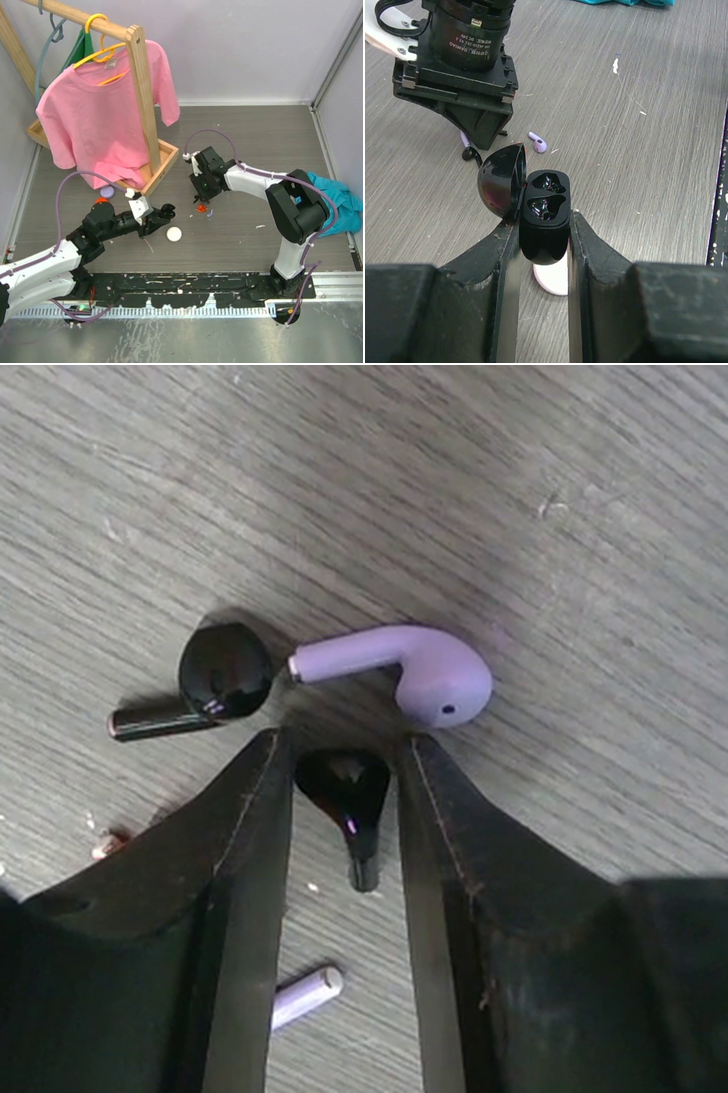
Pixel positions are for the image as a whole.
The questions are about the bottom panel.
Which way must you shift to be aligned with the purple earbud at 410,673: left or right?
Right
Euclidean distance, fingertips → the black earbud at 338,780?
0.6 centimeters
